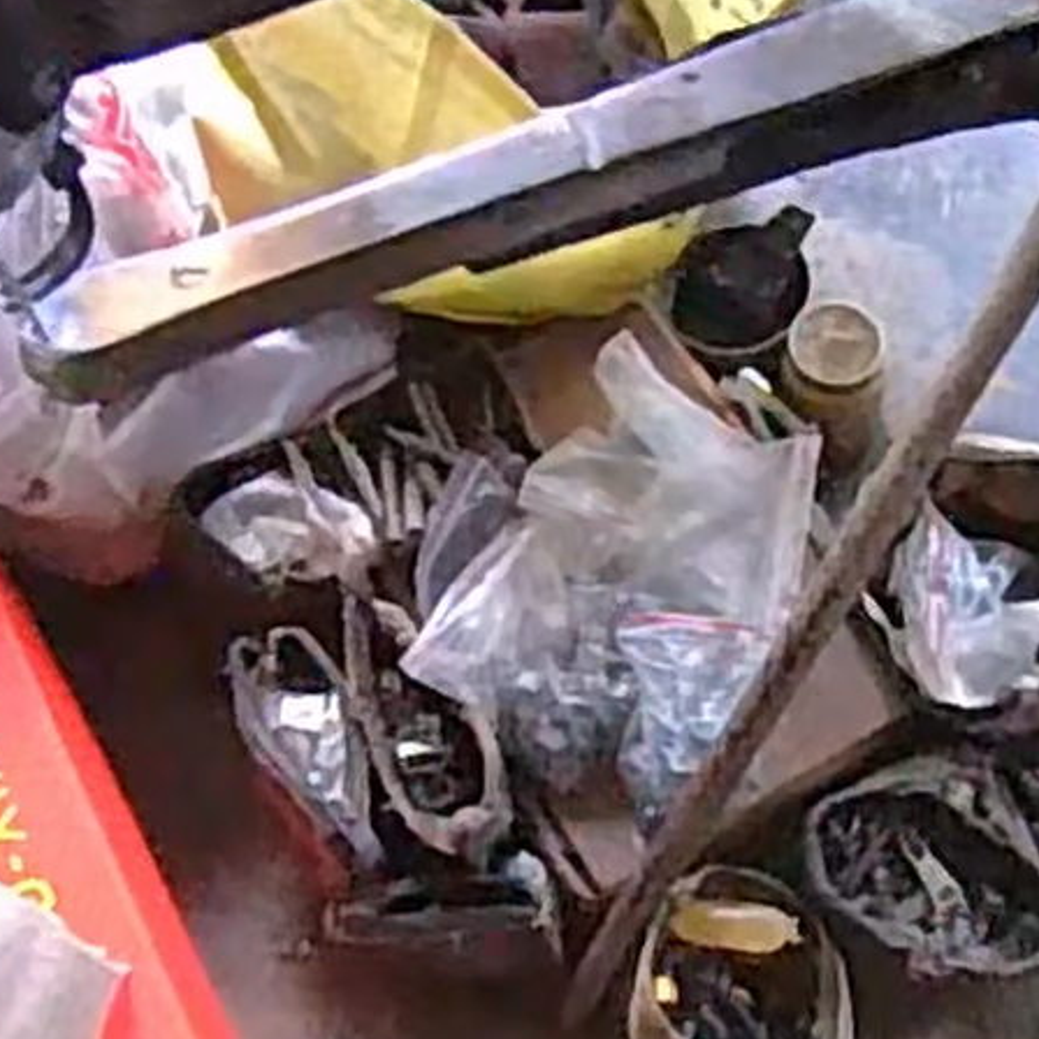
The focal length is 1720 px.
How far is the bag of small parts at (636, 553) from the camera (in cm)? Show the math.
Edge pixels: (798, 434), (556, 795)
Real size: about 18.3 cm
Size in pixels = sqrt((798 - 556)^2 + (795 - 434)^2) = 435 px
Depth = focal length * real size / size in pixels = 1720 * 18.3 / 435 = 72.4 cm
